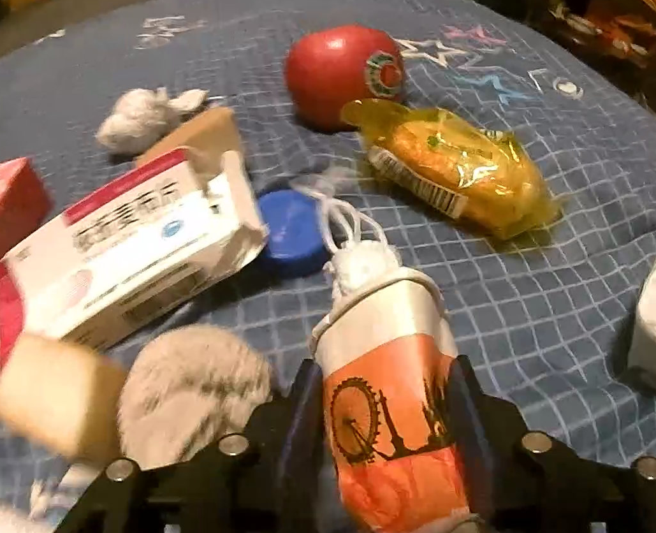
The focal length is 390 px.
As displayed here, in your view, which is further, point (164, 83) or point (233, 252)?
point (164, 83)

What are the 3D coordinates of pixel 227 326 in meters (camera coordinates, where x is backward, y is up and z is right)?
(-0.146, -0.023, -0.039)

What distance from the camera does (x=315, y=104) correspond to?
21.4 cm

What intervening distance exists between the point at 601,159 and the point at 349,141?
0.170 metres

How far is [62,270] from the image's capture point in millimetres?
135

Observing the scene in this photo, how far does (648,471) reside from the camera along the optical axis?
0.051 metres

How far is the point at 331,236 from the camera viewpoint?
16.1cm

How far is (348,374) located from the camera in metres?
0.105

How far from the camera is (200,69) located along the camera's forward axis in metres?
0.311

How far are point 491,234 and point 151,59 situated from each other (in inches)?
15.11

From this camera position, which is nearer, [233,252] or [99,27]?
[233,252]

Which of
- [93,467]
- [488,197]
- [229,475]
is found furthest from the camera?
[488,197]

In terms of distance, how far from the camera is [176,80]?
11.88 inches

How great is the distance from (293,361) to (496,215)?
0.342 feet

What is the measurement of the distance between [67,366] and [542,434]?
0.124 m

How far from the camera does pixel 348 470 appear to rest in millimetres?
95

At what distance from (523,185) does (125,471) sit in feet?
0.563

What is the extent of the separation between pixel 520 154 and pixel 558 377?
0.324ft

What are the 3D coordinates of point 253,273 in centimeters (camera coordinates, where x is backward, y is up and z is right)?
(-15.9, -0.3, -3.1)

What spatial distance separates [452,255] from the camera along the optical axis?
166mm

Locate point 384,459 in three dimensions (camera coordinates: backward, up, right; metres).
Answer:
(-0.089, -0.048, 0.013)

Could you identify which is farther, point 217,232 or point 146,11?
point 146,11

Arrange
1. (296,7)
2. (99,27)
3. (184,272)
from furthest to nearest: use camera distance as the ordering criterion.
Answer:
(99,27) → (296,7) → (184,272)
